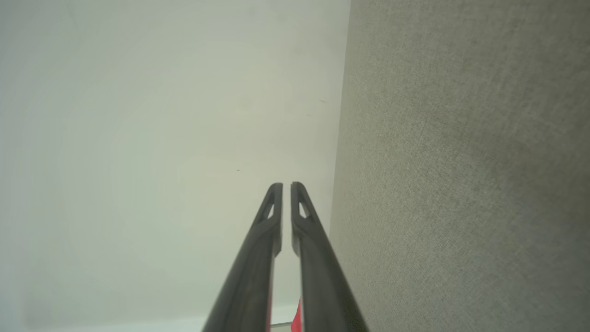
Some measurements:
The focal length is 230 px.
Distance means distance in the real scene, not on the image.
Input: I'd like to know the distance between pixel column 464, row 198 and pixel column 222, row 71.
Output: 17.9 in
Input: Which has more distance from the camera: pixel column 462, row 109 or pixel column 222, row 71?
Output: pixel column 222, row 71
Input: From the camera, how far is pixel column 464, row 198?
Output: 5.7 in
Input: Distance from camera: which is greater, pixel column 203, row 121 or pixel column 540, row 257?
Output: pixel column 203, row 121
